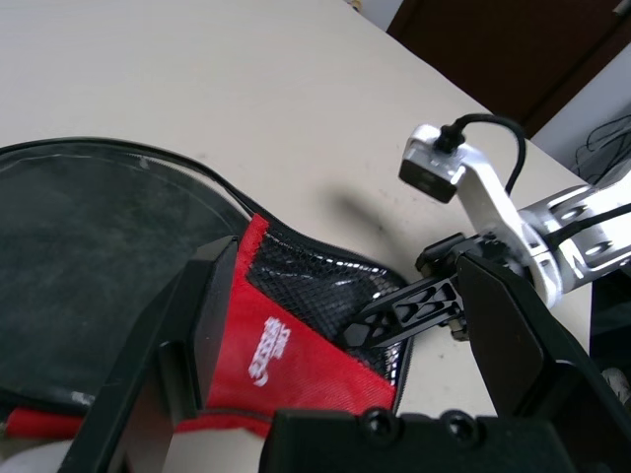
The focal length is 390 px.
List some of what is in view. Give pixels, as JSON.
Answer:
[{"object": "case", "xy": [98, 226]}]

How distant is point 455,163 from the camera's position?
25.1cm

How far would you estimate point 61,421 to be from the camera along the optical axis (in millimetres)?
170
